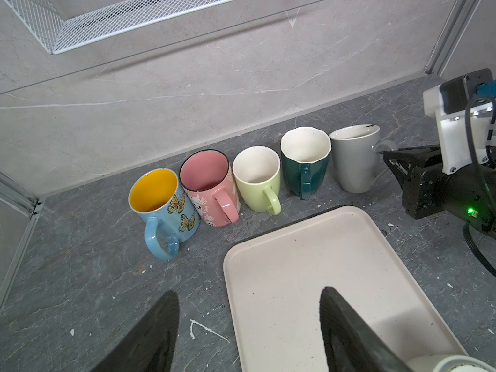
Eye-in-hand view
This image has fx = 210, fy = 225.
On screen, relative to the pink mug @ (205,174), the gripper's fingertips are lower.
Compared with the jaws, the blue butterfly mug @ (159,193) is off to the left.
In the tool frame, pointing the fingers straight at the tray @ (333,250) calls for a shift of 14.3 centimetres right and 17.1 centimetres down.
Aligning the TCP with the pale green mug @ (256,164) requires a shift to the right.
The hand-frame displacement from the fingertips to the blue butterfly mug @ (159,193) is 16.6 centimetres left, 10.7 centimetres down and 28.3 centimetres forward.
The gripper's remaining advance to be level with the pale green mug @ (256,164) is 31.4 centimetres.
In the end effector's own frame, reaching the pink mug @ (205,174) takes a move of 8.0 centimetres left, 7.9 centimetres down and 30.1 centimetres forward.
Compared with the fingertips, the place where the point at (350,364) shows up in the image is lower.
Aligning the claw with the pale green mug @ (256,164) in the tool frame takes 1.5 centimetres right and 6.5 centimetres down.
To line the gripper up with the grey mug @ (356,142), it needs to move 17.4 centimetres right.
